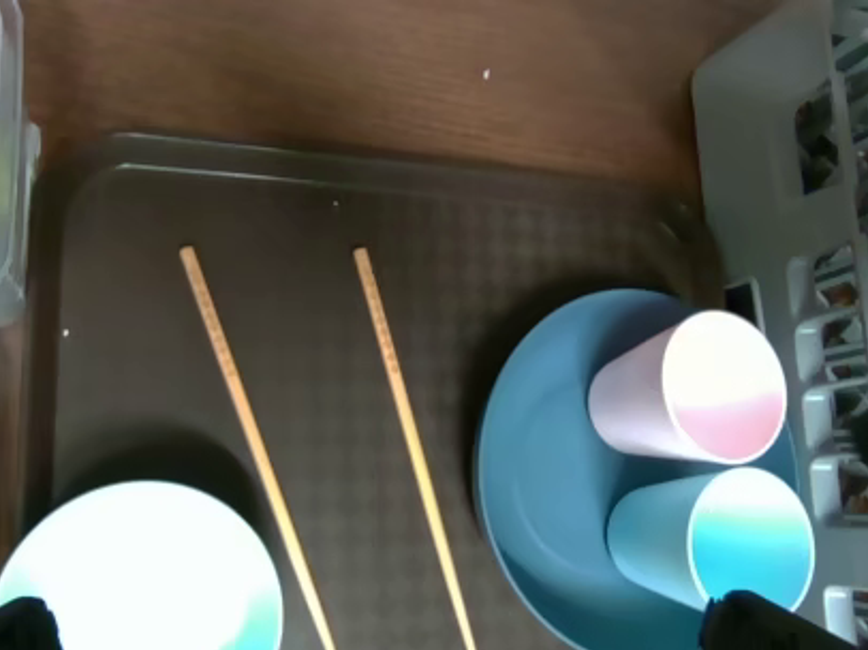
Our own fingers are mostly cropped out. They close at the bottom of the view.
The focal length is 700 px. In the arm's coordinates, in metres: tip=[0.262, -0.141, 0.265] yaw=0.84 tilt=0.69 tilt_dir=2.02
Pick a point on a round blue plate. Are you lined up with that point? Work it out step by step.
Round blue plate: at (554, 477)
Spot straight below the gripper: (218, 544)
Error right in the picture: about 0.191 m
Error up in the picture: about 0.034 m
Picture right, in the arm's axes = (cos(yaw), sin(yaw)) = (cos(0.84), sin(0.84)) = (0.667, 0.745)
Picture up, in the arm's axes = (-sin(yaw), cos(yaw)) = (-0.745, 0.667)
Move = error right * picture right + error up * picture up = 0.191 * (0.667, 0.745) + 0.034 * (-0.745, 0.667) = (0.102, 0.165) m
Goal = tip + move = (0.262, -0.141) + (0.102, 0.165) = (0.364, 0.024) m
Distance to move = sqrt(0.102^2 + 0.165^2) = 0.194 m
Lined up (within 0.02 m)? 0.194 >= 0.02, so no
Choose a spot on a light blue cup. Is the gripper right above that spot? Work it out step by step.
Light blue cup: at (710, 533)
Spot straight below the gripper: (218, 544)
Error right in the picture: about 0.257 m
Error up in the picture: about 0.004 m
Picture right, in the arm's axes = (cos(yaw), sin(yaw)) = (cos(0.84), sin(0.84)) = (0.667, 0.745)
Picture up, in the arm's axes = (-sin(yaw), cos(yaw)) = (-0.745, 0.667)
Move = error right * picture right + error up * picture up = 0.257 * (0.667, 0.745) + 0.004 * (-0.745, 0.667) = (0.168, 0.194) m
Goal = tip + move = (0.262, -0.141) + (0.168, 0.194) = (0.430, 0.053) m
Distance to move = sqrt(0.168^2 + 0.194^2) = 0.257 m
Lined up (within 0.02 m)? 0.257 >= 0.02, so no
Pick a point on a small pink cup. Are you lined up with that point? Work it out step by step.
Small pink cup: at (687, 394)
Spot straight below the gripper: (218, 544)
Error right in the picture: about 0.233 m
Error up in the picture: about 0.076 m
Picture right, in the arm's axes = (cos(yaw), sin(yaw)) = (cos(0.84), sin(0.84)) = (0.667, 0.745)
Picture up, in the arm's axes = (-sin(yaw), cos(yaw)) = (-0.745, 0.667)
Move = error right * picture right + error up * picture up = 0.233 * (0.667, 0.745) + 0.076 * (-0.745, 0.667) = (0.099, 0.224) m
Goal = tip + move = (0.262, -0.141) + (0.099, 0.224) = (0.361, 0.083) m
Distance to move = sqrt(0.099^2 + 0.224^2) = 0.245 m
Lined up (within 0.02 m)? 0.245 >= 0.02, so no
